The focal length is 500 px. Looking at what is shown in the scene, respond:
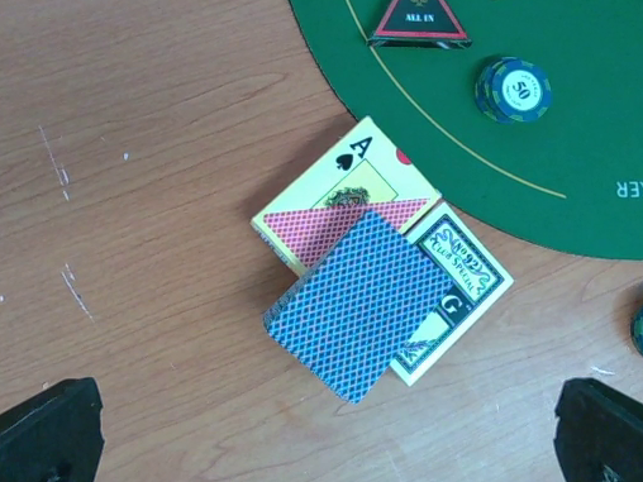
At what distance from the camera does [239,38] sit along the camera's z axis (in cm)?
30.3

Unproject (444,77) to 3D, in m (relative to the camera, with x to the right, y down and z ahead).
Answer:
(0.080, -0.106, 0.317)

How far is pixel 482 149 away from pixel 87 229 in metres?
0.24

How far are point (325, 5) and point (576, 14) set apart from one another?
0.17m

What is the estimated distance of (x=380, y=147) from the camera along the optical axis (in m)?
0.29

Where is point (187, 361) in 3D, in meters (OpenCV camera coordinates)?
(-0.076, 0.068, 0.283)

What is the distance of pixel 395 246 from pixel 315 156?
79 millimetres

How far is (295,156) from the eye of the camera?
0.989 feet

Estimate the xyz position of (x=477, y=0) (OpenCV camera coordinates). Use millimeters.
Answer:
(104, -161, 325)

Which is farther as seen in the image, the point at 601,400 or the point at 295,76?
the point at 295,76

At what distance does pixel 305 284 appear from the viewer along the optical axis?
0.26 metres

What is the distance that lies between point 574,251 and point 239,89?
23.6 cm

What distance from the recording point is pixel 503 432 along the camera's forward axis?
11.96 inches

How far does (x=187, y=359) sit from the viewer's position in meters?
0.28

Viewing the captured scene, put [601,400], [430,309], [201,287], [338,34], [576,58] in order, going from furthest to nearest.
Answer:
[576,58], [338,34], [201,287], [430,309], [601,400]

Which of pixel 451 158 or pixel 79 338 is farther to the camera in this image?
pixel 451 158

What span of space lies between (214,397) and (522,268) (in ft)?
0.67

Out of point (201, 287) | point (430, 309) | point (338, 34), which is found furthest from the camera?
point (338, 34)

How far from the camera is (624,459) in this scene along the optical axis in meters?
0.07

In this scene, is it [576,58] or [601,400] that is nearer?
[601,400]

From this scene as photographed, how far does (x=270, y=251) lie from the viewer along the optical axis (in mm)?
294

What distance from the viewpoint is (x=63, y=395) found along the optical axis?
0.08 meters

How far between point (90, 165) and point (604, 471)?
28.5 cm
